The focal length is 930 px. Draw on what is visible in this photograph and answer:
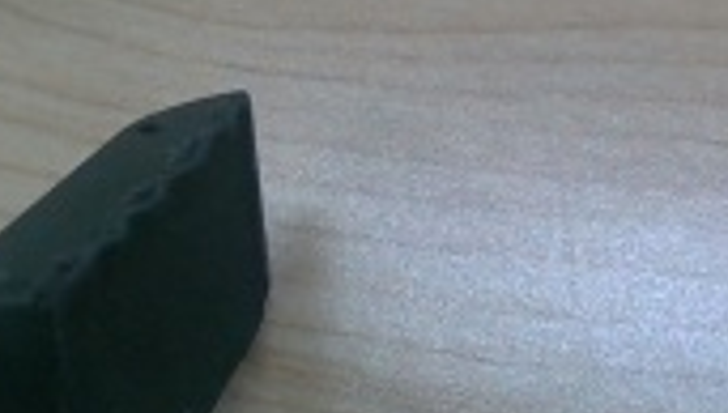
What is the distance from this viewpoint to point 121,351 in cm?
7.2

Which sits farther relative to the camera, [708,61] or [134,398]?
[708,61]

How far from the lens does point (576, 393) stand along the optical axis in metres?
0.099

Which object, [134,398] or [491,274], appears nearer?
[134,398]

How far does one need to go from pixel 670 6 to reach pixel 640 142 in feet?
0.065

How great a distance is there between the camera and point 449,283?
0.106 m

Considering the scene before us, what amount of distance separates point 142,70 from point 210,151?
0.044 meters

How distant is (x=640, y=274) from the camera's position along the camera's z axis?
0.102 metres

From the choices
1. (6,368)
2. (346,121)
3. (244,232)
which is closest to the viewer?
(6,368)

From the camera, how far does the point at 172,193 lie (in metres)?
0.078

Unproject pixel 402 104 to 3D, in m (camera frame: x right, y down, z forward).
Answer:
(0.005, -0.013, 0.115)

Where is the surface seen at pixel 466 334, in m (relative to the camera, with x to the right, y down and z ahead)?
(0.012, 0.014, 0.104)

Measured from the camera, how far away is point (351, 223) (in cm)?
11.1

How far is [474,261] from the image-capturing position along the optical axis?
0.349 feet

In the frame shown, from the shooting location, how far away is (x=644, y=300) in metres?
0.101

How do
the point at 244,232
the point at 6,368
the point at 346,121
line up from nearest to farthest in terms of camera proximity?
the point at 6,368 < the point at 244,232 < the point at 346,121

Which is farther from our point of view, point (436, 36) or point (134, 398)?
point (436, 36)

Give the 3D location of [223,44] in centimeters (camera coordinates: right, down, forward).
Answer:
(-1.7, -2.1, 12.3)

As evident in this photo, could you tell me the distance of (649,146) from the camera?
0.107 meters

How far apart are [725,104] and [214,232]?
2.44 inches

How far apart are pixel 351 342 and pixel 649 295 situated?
0.109ft

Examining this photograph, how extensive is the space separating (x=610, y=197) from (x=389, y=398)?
3.3 cm
